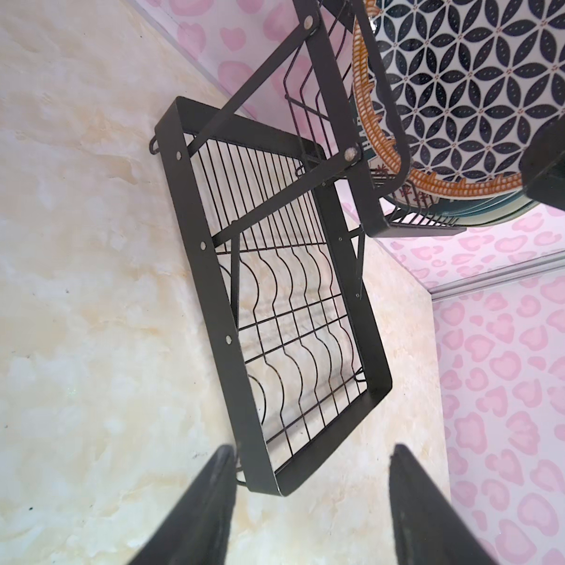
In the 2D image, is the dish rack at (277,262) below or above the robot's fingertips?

above

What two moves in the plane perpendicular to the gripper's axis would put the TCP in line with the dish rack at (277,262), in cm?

5.3 to the left / 10.3 down

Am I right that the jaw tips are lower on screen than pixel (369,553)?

no

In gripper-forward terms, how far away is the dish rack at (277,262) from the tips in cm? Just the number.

37.6

